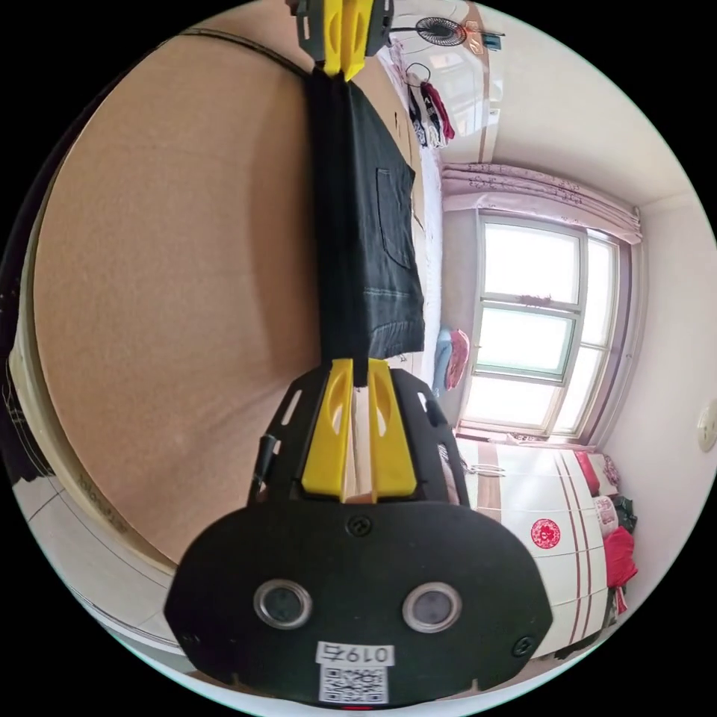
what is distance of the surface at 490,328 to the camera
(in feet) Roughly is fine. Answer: roughly 13 ft
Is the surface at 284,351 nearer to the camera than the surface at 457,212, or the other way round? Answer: the surface at 284,351
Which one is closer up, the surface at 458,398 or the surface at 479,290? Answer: the surface at 479,290
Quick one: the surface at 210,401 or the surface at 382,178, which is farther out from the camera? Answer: the surface at 382,178
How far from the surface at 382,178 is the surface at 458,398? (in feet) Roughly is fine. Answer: roughly 15 ft
